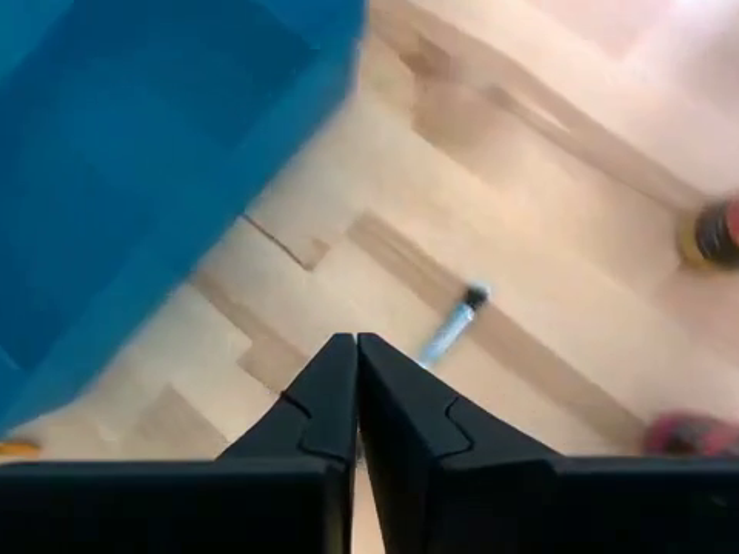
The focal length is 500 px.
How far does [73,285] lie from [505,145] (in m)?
0.233

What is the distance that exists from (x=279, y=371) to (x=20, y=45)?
9.27 inches

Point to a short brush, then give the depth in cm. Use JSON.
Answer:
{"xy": [450, 327], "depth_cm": 24.1}

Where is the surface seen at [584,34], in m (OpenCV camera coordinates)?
(0.105, -0.119, 0.256)

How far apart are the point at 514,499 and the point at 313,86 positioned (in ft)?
0.618

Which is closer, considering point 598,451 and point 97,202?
point 598,451

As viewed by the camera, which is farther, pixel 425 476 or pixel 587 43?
pixel 587 43

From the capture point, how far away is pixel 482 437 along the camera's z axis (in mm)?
64

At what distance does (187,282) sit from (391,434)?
0.651 feet

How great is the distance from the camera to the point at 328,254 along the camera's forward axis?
0.811 ft

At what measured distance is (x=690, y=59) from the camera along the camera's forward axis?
252 millimetres

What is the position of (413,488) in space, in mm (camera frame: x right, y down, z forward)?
(6, 28, 67)

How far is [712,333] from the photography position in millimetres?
237

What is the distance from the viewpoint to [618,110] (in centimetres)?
25.1

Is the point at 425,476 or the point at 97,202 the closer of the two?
the point at 425,476

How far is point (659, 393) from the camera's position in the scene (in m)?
0.235

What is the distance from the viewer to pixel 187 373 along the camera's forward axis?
9.58 inches

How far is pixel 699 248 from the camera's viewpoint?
0.227 meters
